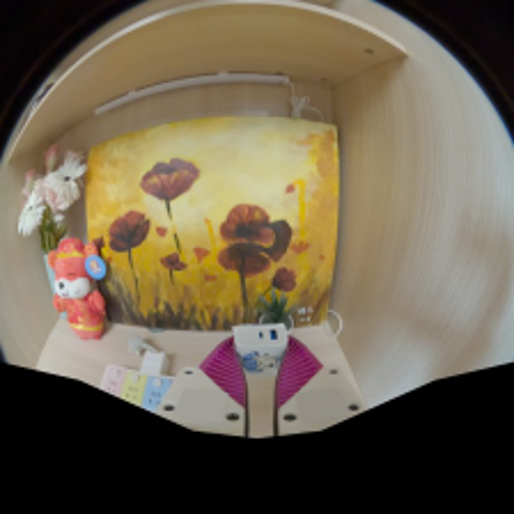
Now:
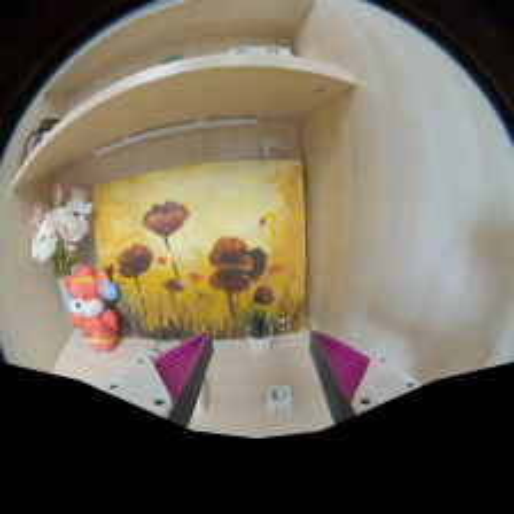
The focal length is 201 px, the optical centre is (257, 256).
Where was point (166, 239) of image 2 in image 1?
[168, 205]
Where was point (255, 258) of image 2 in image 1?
[278, 232]
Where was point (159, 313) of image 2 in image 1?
[155, 296]
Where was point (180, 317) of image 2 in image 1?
[179, 302]
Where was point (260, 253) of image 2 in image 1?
[284, 227]
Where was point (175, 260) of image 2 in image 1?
[178, 231]
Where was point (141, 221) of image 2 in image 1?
[139, 183]
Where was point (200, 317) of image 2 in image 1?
[204, 303]
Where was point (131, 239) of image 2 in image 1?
[126, 205]
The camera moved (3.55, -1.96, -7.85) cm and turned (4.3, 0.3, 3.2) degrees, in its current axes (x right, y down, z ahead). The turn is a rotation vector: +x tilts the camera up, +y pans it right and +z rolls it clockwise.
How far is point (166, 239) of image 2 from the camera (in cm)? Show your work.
Match in image 1: (168, 205)
Lens distortion: too large to triangulate
Estimated depth ≈ 38.8 cm
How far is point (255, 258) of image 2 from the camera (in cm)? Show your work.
Match in image 1: (278, 232)
Lens distortion: small
Without the rotation = (278, 232) rotated by (-4.3, -0.3, -3.2) degrees = (276, 246)
Parallax in x = 276 - 255 = 21 px
Pixels from centre = 276 - 257 = 19 px
Depth = (focal length × move right - pixels from centre × move ahead) / parallax = (201 × 3.55 - 19 × (-7.85)) / 21 = (713.55 - (-149.15)) / 21 = 862.7 / 21 = 41.1 cm
